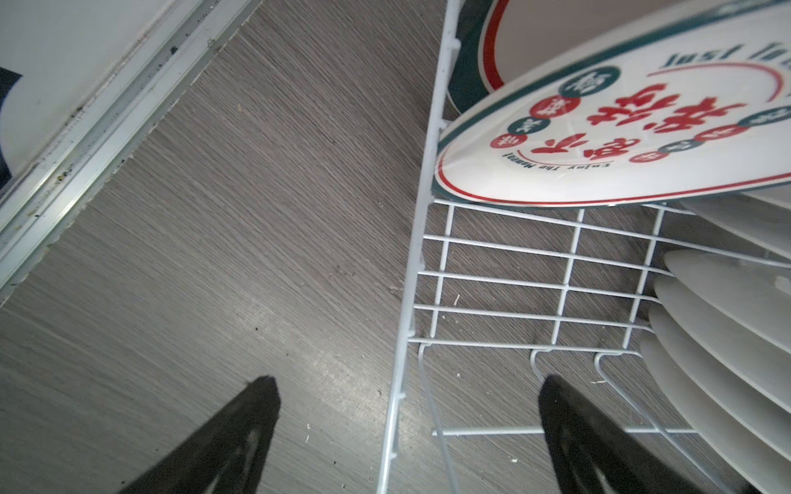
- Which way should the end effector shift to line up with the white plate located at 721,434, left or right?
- Right, I think.
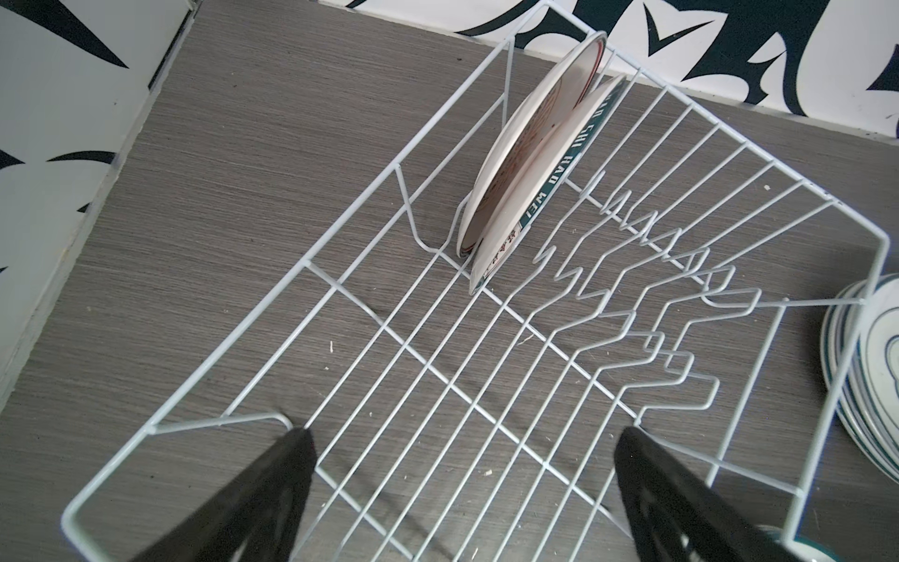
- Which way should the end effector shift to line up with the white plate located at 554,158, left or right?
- Right, I think.
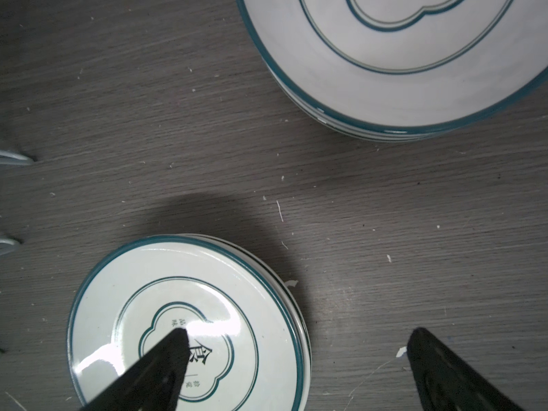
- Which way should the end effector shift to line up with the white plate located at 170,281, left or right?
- Left, I think.
